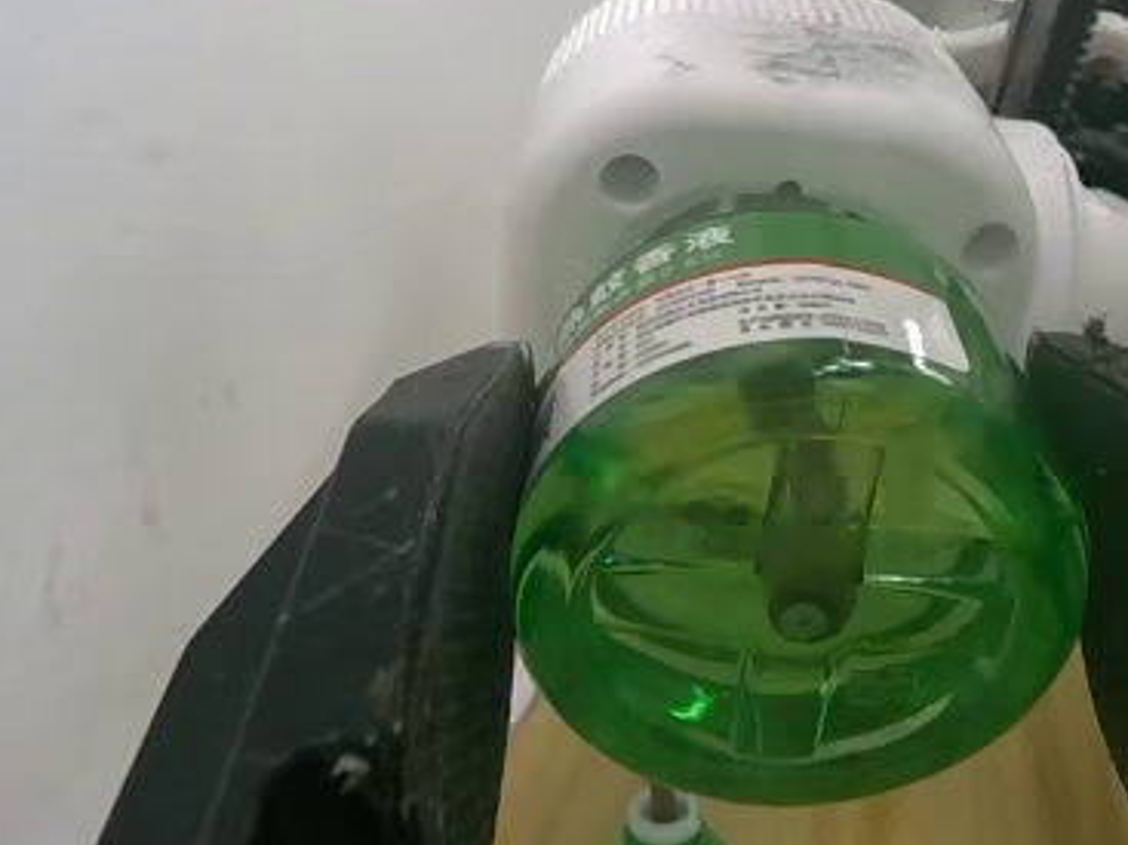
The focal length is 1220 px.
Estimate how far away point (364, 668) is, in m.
0.06
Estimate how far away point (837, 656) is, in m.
0.09
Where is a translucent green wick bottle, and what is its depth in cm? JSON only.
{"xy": [800, 548], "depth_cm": 8.3}
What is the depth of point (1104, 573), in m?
0.08
